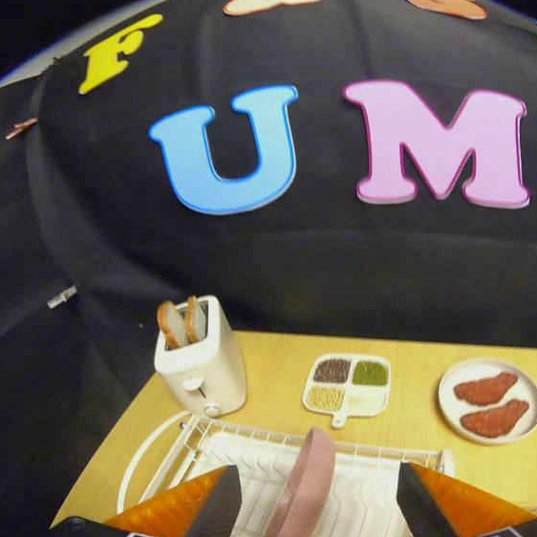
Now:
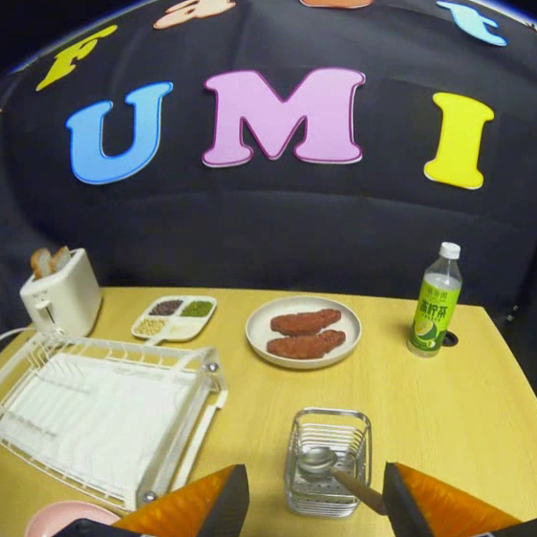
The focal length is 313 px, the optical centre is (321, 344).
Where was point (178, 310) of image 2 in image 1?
[348, 374]
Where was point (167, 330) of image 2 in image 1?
[348, 402]
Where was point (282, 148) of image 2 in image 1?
[450, 186]
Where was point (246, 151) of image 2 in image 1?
[409, 186]
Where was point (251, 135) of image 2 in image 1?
[415, 166]
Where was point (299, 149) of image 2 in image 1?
[468, 188]
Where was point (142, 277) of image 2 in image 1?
[278, 320]
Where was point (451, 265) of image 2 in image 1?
out of view
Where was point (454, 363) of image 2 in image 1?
out of view
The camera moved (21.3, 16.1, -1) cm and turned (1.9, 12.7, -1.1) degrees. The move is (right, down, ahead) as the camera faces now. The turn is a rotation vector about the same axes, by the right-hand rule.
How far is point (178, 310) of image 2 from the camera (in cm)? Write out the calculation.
Match in image 1: (348, 374)
Lens distortion: too large to triangulate
Estimated depth ≈ 58.1 cm
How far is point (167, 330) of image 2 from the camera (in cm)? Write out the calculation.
Match in image 1: (348, 402)
Lens distortion: too large to triangulate
Estimated depth ≈ 52.7 cm
